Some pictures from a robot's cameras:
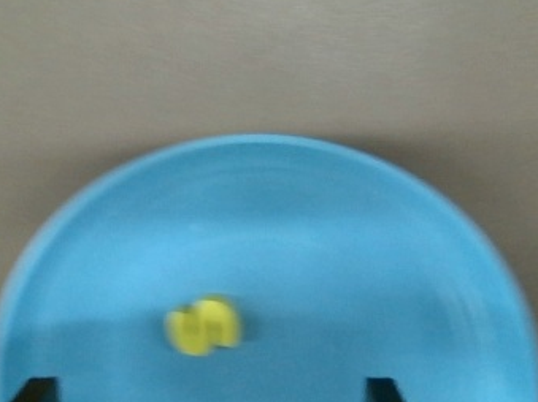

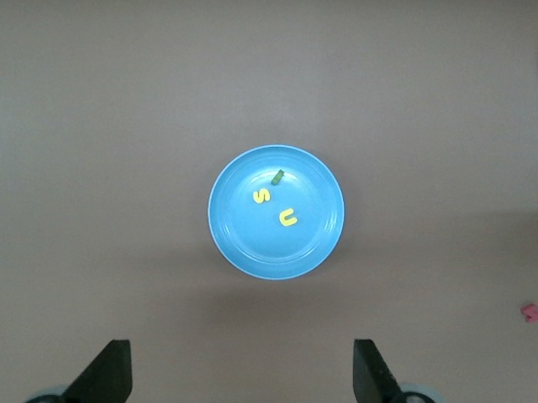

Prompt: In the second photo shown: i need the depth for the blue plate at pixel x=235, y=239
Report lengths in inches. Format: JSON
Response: {"result_in": 22}

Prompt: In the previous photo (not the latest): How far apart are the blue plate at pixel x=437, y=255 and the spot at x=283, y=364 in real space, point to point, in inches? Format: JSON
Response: {"result_in": 3}

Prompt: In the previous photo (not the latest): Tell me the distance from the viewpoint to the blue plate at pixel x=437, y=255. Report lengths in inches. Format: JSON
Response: {"result_in": 9}

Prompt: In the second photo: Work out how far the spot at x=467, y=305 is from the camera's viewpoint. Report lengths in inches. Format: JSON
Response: {"result_in": 23}

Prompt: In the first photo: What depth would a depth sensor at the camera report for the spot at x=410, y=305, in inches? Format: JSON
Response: {"result_in": 9}

